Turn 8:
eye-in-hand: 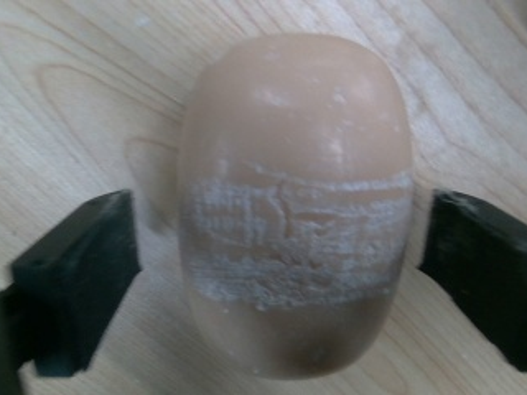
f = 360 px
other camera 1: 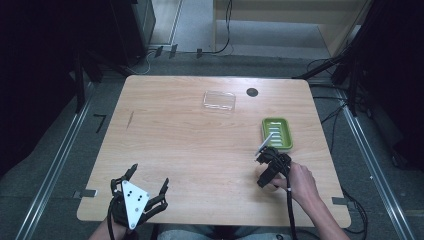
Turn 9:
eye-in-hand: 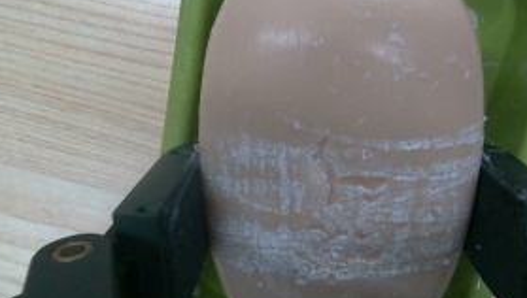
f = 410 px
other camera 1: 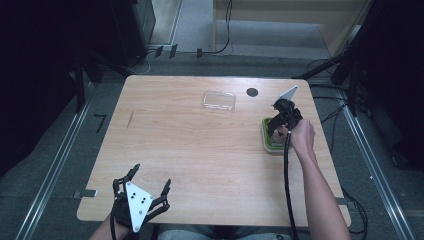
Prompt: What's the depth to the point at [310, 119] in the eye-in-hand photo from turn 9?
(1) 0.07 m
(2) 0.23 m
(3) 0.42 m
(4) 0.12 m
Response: 1

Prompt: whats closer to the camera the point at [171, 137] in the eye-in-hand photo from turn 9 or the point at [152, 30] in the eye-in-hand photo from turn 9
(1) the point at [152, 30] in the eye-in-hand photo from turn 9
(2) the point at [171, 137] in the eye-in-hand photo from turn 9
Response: 2

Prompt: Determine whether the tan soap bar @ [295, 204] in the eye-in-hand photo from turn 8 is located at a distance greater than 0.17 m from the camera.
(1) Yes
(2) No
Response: 2

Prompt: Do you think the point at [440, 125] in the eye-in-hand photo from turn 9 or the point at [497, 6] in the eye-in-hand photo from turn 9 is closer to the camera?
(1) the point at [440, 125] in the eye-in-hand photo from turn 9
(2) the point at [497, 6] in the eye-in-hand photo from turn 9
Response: 1

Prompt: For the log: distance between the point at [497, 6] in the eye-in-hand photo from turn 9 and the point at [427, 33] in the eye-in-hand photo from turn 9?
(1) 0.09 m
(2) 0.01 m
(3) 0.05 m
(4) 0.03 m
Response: 3

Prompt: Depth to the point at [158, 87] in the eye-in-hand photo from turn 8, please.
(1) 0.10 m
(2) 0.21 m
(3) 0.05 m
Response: 1

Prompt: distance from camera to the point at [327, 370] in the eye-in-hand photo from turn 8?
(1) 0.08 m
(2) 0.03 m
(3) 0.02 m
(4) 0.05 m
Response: 1

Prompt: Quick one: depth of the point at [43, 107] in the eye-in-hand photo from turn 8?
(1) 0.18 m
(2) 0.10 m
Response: 2

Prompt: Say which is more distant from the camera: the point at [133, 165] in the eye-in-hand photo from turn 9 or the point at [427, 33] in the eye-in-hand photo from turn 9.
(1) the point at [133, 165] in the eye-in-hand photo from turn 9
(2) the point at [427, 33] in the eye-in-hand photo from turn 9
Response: 1

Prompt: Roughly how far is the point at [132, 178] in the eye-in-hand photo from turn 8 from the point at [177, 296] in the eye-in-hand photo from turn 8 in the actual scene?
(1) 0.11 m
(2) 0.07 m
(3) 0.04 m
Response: 3

